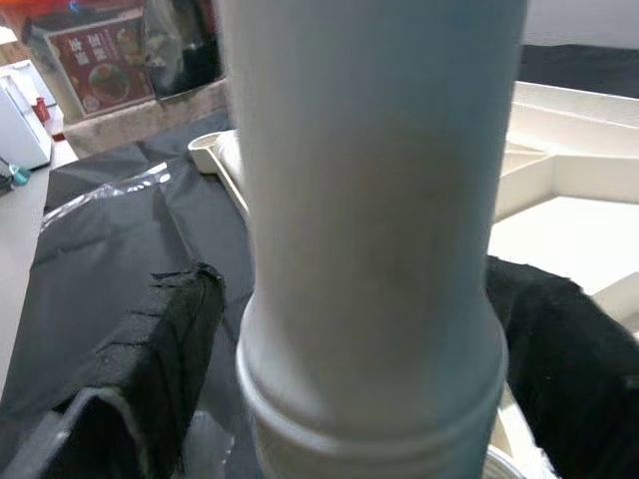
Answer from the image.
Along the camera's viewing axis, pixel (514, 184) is 30.3 centimetres out.
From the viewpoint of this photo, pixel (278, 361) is 6.4 centimetres away.
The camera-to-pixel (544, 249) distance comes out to 27.0 centimetres.
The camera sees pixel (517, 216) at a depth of 30.5 centimetres.
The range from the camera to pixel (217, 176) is 50.4 centimetres.
